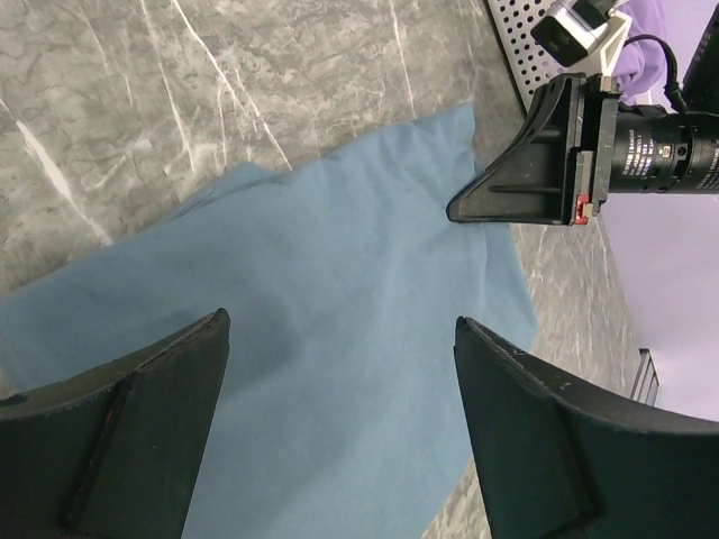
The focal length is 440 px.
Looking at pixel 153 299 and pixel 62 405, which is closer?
pixel 62 405

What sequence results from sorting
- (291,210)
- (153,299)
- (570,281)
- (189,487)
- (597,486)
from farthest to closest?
(570,281) > (291,210) > (153,299) > (189,487) > (597,486)

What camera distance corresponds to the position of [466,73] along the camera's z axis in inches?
16.38

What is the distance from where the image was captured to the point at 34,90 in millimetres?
171

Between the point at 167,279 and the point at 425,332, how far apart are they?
167mm

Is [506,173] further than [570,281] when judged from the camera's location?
No

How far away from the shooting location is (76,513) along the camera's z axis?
2.85 inches

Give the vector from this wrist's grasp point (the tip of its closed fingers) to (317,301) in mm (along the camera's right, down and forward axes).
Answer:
(-16, -2, 84)

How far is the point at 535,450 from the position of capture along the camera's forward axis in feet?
0.266

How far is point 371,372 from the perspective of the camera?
9.84 inches

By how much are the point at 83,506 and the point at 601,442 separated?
3.23 inches

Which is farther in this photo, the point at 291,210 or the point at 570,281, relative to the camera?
the point at 570,281

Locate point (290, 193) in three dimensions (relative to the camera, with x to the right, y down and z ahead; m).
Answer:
(-0.036, -0.042, 0.235)

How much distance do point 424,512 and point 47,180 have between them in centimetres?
26.5

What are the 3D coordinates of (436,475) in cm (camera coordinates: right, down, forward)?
(5.0, 13.0, 27.9)

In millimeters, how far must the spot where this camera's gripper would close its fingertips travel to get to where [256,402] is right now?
78

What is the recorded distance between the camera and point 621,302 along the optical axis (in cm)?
67.5

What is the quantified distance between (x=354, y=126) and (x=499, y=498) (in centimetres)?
25.0

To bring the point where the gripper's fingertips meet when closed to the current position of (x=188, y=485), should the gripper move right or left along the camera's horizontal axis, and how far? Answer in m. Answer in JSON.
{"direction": "left", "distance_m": 0.039}

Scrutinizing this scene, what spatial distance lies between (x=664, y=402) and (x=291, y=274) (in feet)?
2.713

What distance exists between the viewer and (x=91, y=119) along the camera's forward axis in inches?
7.26

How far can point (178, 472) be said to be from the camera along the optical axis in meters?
0.109

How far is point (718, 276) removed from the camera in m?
0.627

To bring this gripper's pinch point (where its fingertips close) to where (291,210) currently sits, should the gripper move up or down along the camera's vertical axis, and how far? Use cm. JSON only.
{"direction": "up", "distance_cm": 5.0}

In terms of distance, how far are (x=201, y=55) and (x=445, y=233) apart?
7.54 inches

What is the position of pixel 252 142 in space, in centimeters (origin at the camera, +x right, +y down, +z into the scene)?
(-5.8, -7.1, 23.9)

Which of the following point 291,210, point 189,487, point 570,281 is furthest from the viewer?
point 570,281
